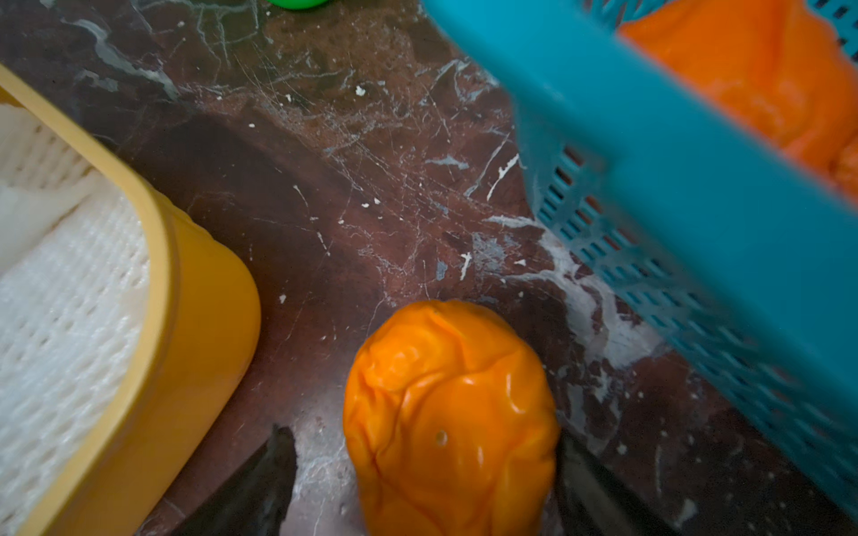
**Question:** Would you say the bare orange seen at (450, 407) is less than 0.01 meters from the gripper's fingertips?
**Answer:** Nope.

